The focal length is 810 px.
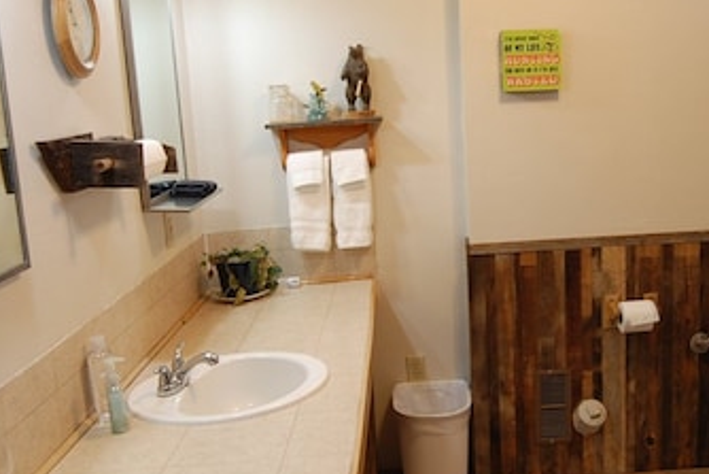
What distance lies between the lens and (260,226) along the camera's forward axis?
124 inches

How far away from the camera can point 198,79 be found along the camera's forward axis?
3.07 m

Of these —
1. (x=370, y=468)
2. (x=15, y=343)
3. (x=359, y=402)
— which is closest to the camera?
(x=15, y=343)

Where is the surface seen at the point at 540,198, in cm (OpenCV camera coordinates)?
(68, -14, 292)

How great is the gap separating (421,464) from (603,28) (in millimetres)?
1688

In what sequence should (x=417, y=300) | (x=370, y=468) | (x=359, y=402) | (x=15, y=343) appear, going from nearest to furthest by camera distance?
1. (x=15, y=343)
2. (x=359, y=402)
3. (x=370, y=468)
4. (x=417, y=300)

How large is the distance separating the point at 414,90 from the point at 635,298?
1134 millimetres

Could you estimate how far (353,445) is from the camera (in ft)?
5.51

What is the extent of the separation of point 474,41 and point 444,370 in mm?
1271

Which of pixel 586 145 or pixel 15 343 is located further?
pixel 586 145

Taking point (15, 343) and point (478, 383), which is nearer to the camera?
point (15, 343)

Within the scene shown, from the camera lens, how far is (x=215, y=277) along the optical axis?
3.02 m

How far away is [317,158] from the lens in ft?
9.85

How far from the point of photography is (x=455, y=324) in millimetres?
3149

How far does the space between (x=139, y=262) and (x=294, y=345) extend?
493mm

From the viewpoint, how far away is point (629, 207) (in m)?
2.90

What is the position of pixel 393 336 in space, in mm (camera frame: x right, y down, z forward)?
(159, 393, 3176)

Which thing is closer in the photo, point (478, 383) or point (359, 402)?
point (359, 402)

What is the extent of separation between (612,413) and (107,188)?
2.03m

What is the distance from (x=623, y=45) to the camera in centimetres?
281

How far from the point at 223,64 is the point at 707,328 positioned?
2062 mm

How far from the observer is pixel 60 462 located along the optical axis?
173 cm

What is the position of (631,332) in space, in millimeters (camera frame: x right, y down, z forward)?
(1036, 358, 2934)
